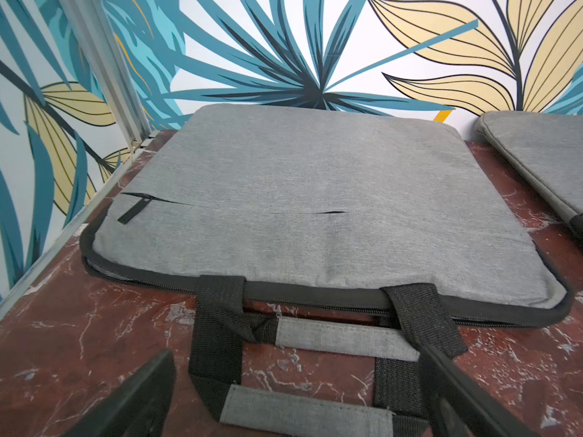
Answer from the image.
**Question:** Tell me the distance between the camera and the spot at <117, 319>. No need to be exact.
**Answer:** 20 centimeters, roughly.

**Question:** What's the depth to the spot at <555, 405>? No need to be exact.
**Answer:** Roughly 16 centimeters from the viewpoint.

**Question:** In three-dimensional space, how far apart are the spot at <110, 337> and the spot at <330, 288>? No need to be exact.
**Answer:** It's about 17 centimeters.

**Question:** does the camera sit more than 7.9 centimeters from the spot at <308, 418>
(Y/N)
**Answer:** Y

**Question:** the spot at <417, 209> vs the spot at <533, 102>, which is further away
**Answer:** The spot at <533, 102> is more distant.

